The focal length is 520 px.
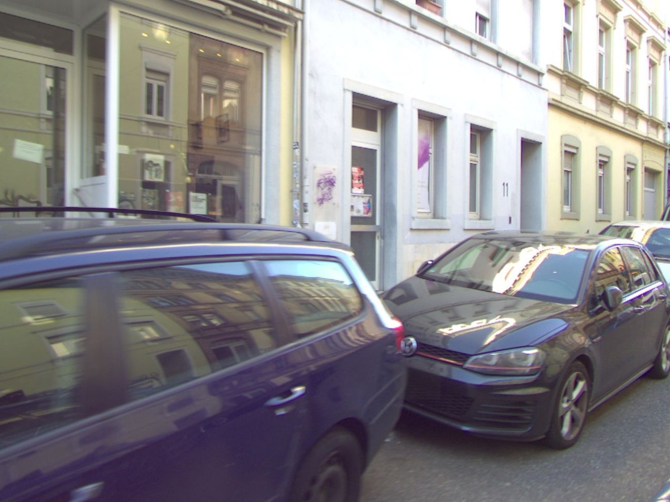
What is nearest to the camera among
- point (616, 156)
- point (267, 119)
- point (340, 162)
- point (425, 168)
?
point (267, 119)

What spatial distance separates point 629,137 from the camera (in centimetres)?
1818

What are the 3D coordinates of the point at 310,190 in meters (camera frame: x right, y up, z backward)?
(-0.37, 0.84, -7.45)

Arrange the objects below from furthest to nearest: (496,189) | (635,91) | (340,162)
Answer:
(635,91)
(496,189)
(340,162)

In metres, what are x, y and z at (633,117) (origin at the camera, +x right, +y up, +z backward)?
(9.88, 4.32, -18.48)

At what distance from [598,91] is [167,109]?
12.9m

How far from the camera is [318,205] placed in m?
7.53

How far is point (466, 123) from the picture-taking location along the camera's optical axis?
34.4 feet

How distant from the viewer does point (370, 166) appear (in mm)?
9021

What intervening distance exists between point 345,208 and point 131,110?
18.1 ft

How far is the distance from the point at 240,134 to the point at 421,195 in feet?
12.5

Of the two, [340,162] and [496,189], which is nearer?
[340,162]

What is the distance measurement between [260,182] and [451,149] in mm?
4554

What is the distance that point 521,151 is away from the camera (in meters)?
13.5

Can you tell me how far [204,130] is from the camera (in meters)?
8.49

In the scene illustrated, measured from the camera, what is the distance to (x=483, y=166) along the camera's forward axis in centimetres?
1152

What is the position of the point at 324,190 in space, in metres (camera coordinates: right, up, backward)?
(-0.18, 0.85, -7.61)

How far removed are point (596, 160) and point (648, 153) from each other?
5.11 meters

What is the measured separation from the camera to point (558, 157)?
14.0 metres

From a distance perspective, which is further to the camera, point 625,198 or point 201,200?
point 625,198

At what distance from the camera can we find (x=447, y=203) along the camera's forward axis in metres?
10.1

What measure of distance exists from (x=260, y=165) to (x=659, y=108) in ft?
64.7

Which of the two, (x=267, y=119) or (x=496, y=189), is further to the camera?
(x=496, y=189)
